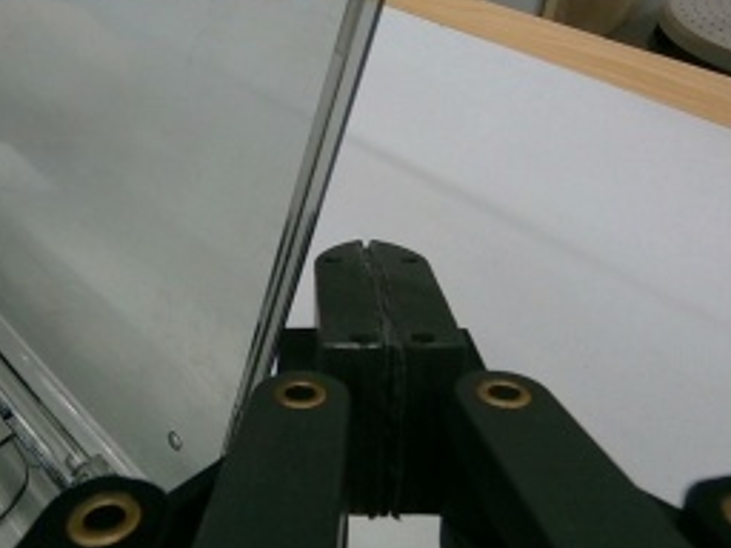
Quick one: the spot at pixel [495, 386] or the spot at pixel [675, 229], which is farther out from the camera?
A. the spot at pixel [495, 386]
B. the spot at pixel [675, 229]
B.
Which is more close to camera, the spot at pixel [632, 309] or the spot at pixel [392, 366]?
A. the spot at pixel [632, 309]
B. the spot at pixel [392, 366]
B.
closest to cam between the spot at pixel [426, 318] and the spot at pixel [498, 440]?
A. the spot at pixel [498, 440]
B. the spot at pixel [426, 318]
A.
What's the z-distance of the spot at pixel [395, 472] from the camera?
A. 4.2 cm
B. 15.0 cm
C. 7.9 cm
C.
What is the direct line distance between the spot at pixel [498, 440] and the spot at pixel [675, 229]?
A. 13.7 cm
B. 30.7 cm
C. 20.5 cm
C.
